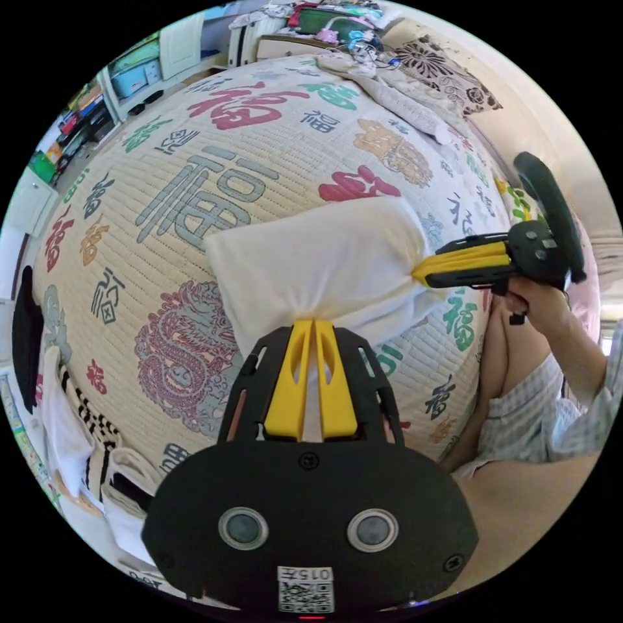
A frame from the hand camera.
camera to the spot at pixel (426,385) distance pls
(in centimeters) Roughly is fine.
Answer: 27 centimeters.
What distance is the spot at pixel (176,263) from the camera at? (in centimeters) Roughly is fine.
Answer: 17 centimeters.
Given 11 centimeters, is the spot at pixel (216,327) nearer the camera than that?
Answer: No.
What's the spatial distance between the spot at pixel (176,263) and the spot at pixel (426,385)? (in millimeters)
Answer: 417 millimeters.
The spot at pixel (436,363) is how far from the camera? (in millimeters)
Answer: 271 millimeters.
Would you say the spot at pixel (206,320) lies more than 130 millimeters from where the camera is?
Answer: Yes.
